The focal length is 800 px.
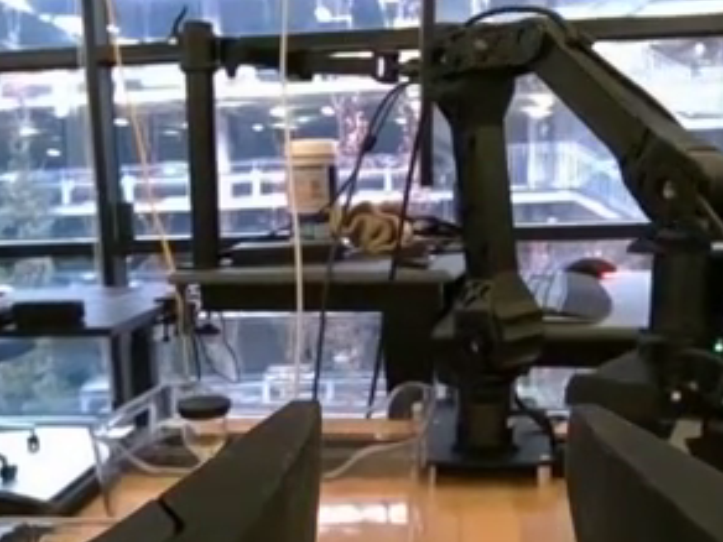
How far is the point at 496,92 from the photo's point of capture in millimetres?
739

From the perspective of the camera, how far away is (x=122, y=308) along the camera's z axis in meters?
2.26

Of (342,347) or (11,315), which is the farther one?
(11,315)

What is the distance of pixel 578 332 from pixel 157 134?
2.89 meters

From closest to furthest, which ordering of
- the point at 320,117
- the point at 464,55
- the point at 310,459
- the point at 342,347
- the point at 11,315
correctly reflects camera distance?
1. the point at 310,459
2. the point at 464,55
3. the point at 342,347
4. the point at 11,315
5. the point at 320,117

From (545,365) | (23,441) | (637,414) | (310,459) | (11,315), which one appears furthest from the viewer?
(23,441)

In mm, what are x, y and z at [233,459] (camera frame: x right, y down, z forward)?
(-13, 20, 84)

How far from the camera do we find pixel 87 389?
356.9 cm

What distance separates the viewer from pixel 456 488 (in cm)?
74.1

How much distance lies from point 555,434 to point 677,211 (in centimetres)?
29.0

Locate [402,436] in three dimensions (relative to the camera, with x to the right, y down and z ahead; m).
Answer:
(0.042, 0.169, 0.810)

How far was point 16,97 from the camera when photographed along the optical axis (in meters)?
3.73

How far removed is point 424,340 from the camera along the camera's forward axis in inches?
46.67

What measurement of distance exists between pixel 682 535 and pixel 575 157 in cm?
362.9

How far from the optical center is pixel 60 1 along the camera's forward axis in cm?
364.9

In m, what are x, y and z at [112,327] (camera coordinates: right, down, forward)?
(-0.628, 0.145, 2.024)

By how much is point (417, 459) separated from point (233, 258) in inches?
27.36

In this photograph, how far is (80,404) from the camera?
3580 mm

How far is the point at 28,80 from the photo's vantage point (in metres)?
3.72

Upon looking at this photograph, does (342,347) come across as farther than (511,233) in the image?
Yes

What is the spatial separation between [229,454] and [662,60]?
3726 millimetres

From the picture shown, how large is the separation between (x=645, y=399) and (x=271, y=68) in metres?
0.98

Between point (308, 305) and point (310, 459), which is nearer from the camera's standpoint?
point (310, 459)
